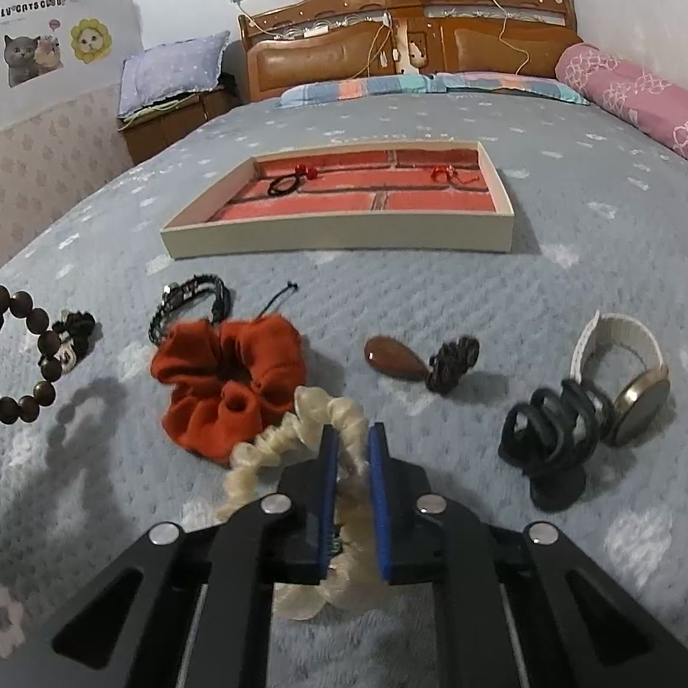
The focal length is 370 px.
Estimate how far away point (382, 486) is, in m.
0.082
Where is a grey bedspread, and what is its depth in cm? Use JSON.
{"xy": [587, 258], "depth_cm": 25.6}
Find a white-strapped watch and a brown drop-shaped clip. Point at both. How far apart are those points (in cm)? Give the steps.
White-strapped watch: at (630, 370), depth ≈ 17.2 cm
Brown drop-shaped clip: at (394, 357), depth ≈ 20.1 cm
Offset across the image ≈ 14.3 cm
Depth offset = 20.1 - 17.2 = 2.9 cm
Total distance = √(offset across the image² + depth offset²) = √(14.3² + 2.9²) = 14.6 cm
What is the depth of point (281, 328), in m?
0.188
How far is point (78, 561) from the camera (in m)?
0.125
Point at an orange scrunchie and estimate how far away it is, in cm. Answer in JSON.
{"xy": [226, 385], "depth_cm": 17.3}
